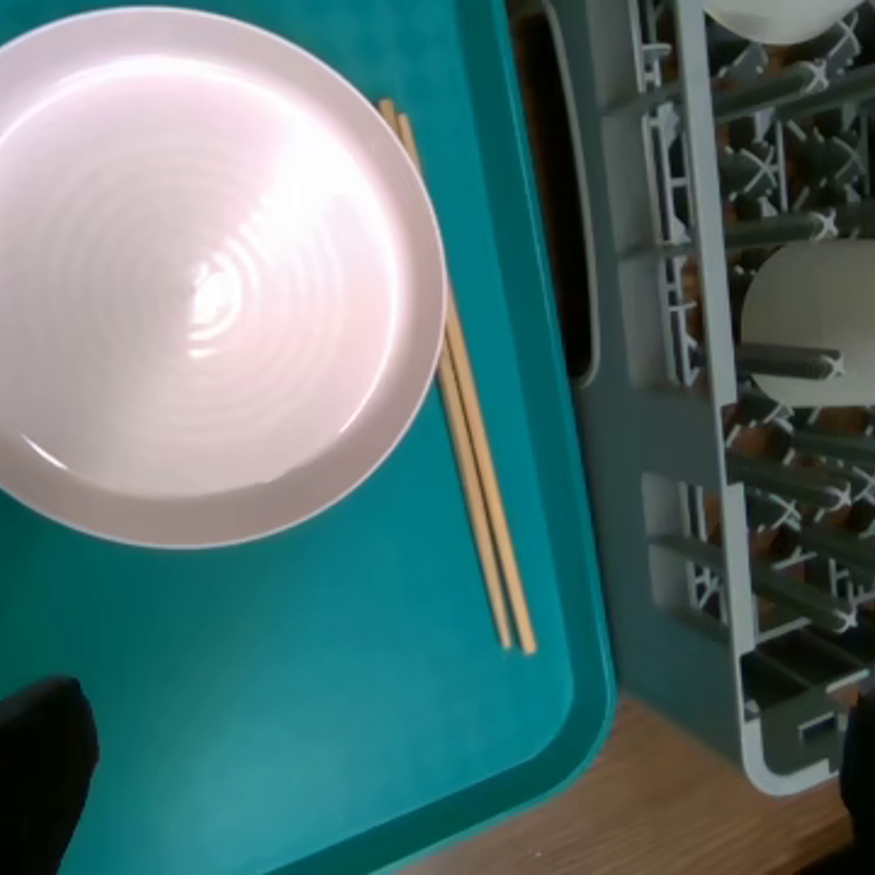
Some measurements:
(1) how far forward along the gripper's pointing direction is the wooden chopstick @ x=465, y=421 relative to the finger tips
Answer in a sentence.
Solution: The wooden chopstick @ x=465, y=421 is 23.8 cm ahead.
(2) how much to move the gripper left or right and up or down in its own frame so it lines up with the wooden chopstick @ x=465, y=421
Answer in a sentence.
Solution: The alignment correction needed for the wooden chopstick @ x=465, y=421 in the gripper's own frame is 0.3 cm to the left and 7.0 cm down.
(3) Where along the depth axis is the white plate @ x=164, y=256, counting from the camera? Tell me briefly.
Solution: Maybe 28.7 cm.
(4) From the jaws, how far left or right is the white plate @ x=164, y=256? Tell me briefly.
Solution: For the white plate @ x=164, y=256: 11.2 cm to the left.
